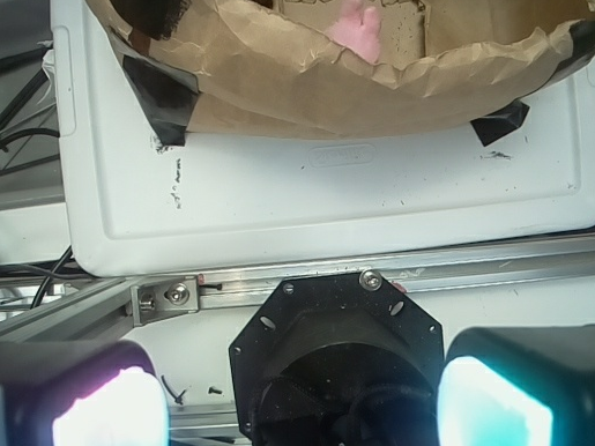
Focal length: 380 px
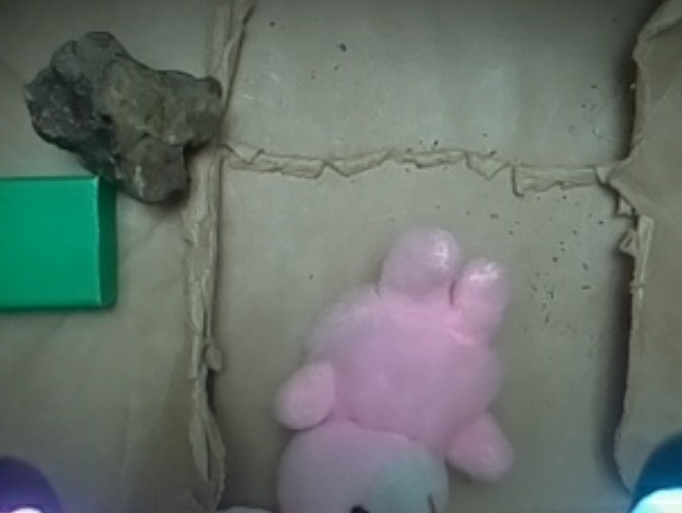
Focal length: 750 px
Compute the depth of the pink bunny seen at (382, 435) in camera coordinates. 16.4 centimeters
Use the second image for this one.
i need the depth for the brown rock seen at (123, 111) 15.2 centimeters
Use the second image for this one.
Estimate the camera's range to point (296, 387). 17.0 centimeters
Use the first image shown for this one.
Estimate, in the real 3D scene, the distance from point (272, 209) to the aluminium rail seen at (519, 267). 19.0 centimeters
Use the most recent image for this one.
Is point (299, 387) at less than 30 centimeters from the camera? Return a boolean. true
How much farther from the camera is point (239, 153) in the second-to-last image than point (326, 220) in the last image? 8.4 centimeters
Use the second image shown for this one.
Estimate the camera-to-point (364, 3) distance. 18.9 centimeters
